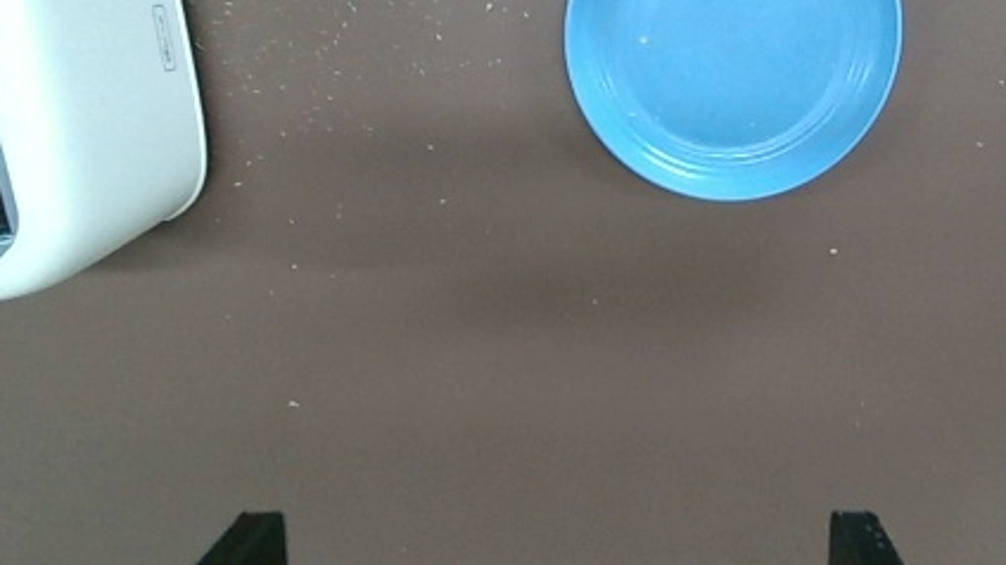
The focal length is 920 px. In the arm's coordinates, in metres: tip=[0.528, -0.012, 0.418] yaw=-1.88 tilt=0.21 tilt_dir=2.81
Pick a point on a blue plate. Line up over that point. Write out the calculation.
Blue plate: at (736, 5)
Where the gripper would land: (605, 85)
Gap right in the picture ≈ 0.080 m
Gap up in the picture ≈ 0.045 m
Picture right, in the arm's axes = (cos(yaw), sin(yaw)) = (cos(-1.88), sin(-1.88)) = (-0.304, -0.953)
Picture up, in the arm's axes = (-sin(yaw), cos(yaw)) = (0.953, -0.304)
Move = gap right * picture right + gap up * picture up = 0.080 * (-0.304, -0.953) + 0.045 * (0.953, -0.304) = (0.019, -0.090) m
New position = tip + move = (0.528, -0.012) + (0.019, -0.090) = (0.547, -0.102) m
Length of the move = sqrt(0.019^2 + (-0.090)^2) = 0.092 m
Already lined up (within 0.02 m)? 0.092 >= 0.02, so no
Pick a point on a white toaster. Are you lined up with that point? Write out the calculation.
White toaster: at (29, 131)
Where the gripper would land: (605, 85)
Gap right in the picture ≈ -0.256 m
Gap up in the picture ≈ 0.015 m, after correcting for the viewing angle (in raw pixels, the point is below the landing spot)
Picture right, in the arm's axes = (cos(yaw), sin(yaw)) = (cos(-1.88), sin(-1.88)) = (-0.304, -0.953)
Picture up, in the arm's axes = (-sin(yaw), cos(yaw)) = (0.953, -0.304)
Move = gap right * picture right + gap up * picture up = -0.256 * (-0.304, -0.953) + 0.015 * (0.953, -0.304) = (0.092, 0.239) m
New position = tip + move = (0.528, -0.012) + (0.092, 0.239) = (0.620, 0.227) m
Length of the move = sqrt(0.092^2 + 0.239^2) = 0.256 m
Lined up (within 0.02 m)? 0.256 >= 0.02, so no
